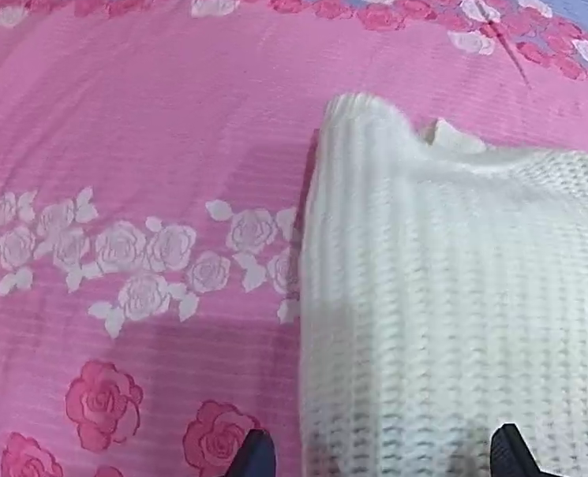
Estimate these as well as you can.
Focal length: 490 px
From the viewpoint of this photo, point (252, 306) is 21.8 cm away.
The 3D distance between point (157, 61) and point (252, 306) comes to 19.0 cm.
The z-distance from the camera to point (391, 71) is 30.9 cm.
